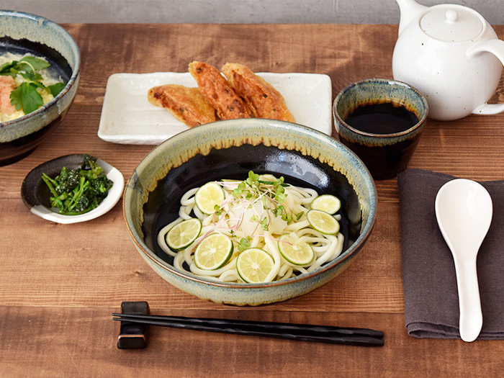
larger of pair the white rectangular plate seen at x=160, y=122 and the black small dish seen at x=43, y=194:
the white rectangular plate
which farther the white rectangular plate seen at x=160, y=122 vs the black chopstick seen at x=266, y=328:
the white rectangular plate
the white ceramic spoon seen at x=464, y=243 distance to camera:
675 mm
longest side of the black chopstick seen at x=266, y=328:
209 mm
